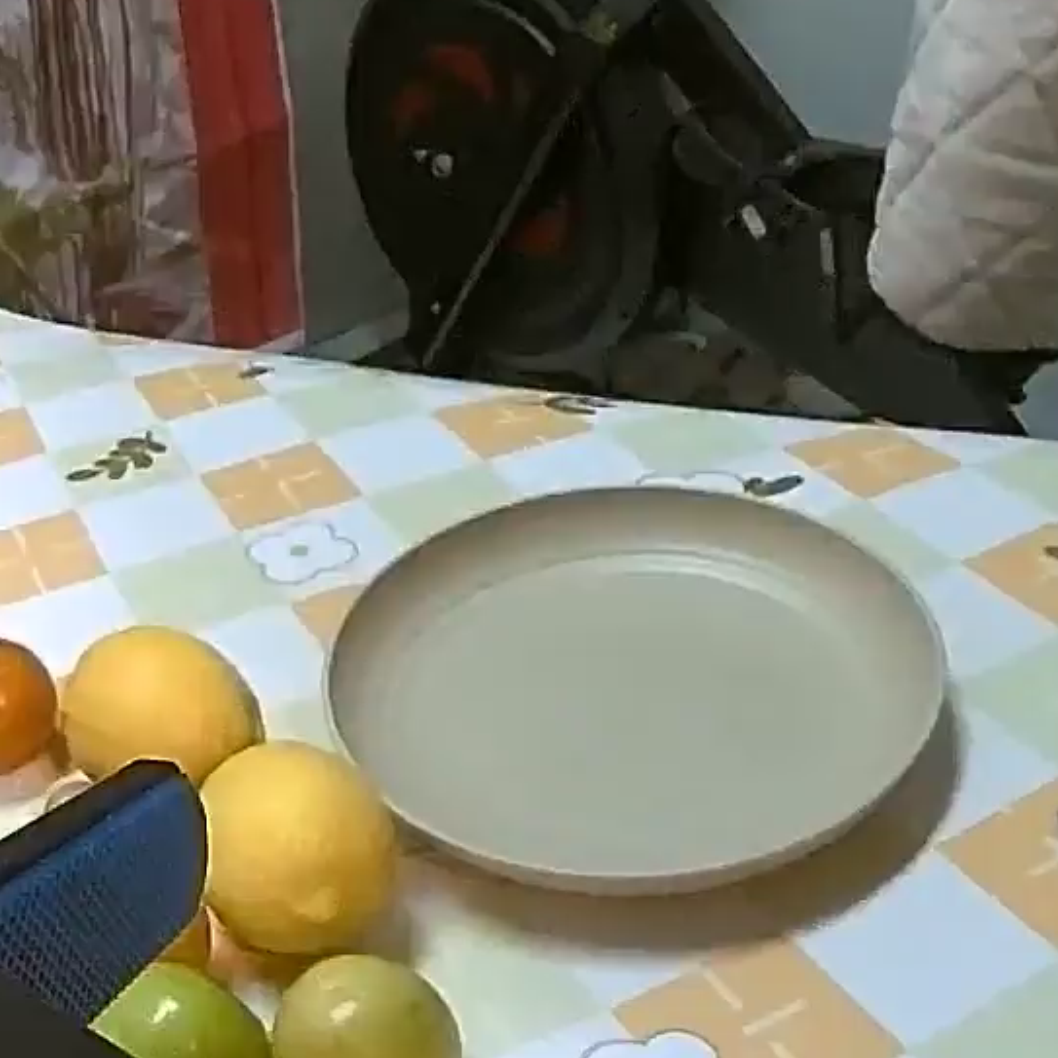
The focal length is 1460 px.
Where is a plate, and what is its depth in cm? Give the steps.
Pixel: (640, 688)
Edge pixels: (328, 689), (945, 689)
Apparent size = 945 - 328 = 617 px
Real size ≈ 19.5 cm
Distance from the camera = focal length × real size / apparent size = 1460 × 19.5 / 617 = 46.1 cm
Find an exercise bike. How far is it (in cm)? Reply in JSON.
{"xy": [573, 152], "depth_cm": 142.6}
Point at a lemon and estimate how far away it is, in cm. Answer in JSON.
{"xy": [152, 688], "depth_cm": 40.5}
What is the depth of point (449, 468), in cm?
60.9
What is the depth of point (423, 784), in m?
0.432
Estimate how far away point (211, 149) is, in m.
1.249
